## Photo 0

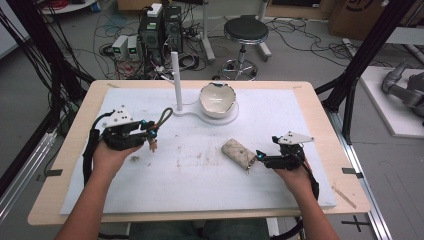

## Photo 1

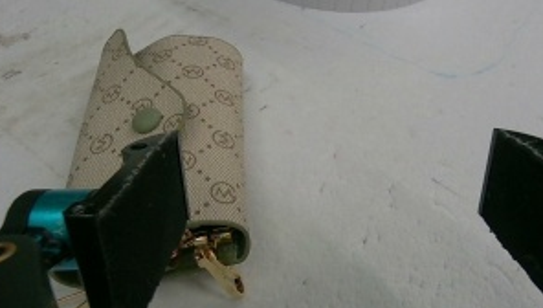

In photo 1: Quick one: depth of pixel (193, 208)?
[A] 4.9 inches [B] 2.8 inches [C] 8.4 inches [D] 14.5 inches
[A] 4.9 inches
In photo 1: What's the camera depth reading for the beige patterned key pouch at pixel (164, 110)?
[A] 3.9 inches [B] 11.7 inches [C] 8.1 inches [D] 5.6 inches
[D] 5.6 inches
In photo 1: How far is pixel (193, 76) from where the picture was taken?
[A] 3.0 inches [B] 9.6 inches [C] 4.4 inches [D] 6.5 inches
[D] 6.5 inches
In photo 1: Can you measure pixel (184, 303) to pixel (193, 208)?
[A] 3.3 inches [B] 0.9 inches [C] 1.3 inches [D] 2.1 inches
[C] 1.3 inches
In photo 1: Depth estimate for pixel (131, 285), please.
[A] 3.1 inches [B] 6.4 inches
[A] 3.1 inches
